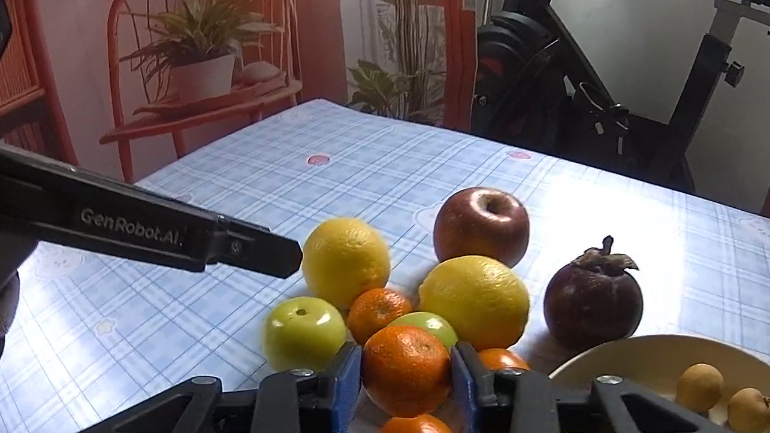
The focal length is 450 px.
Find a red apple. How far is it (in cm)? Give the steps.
Location: (481, 221)
Edges: (435, 222), (529, 229)
Size in the image = √((529 - 435)² + (229 - 222)²) = 94 px
Real size ≈ 6.1 cm
Depth = focal length × real size / size in the image = 450 × 6.1 / 94 = 29.2 cm
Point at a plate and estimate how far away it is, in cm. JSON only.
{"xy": [654, 361], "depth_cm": 21.3}
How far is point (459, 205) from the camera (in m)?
0.283
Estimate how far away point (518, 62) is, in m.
1.130
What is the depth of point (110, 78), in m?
0.715
